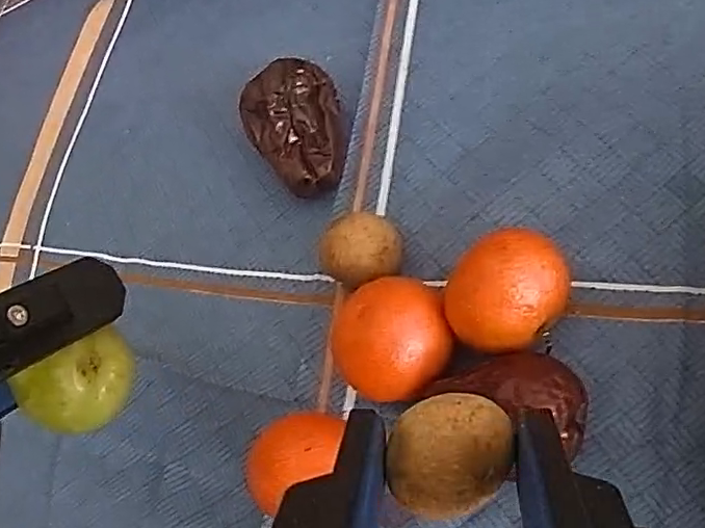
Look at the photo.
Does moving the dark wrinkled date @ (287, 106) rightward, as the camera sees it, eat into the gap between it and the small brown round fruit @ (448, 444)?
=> yes
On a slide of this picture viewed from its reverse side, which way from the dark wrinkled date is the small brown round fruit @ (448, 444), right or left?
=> left
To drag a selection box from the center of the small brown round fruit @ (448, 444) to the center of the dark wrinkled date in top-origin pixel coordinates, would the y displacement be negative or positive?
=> negative
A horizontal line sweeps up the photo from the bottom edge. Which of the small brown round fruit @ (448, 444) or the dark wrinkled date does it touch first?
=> the small brown round fruit
